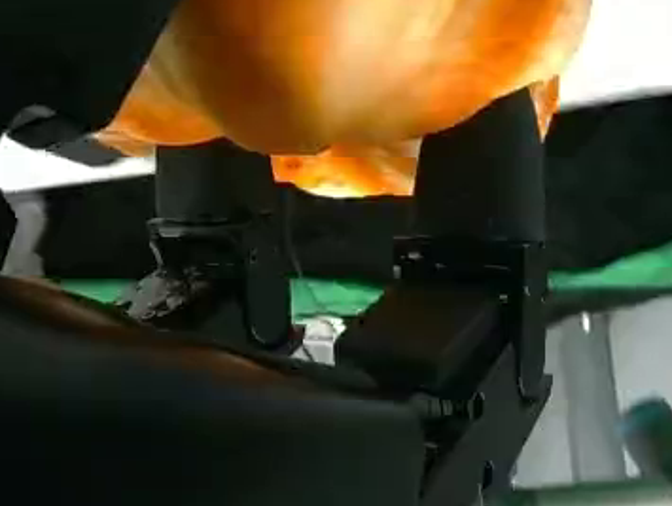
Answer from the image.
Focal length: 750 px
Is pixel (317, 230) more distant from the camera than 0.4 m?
yep
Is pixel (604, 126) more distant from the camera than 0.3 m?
yep
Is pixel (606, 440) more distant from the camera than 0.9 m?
yep
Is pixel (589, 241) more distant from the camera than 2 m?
nope
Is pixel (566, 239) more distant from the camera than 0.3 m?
yep
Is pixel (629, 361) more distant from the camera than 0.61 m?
yep
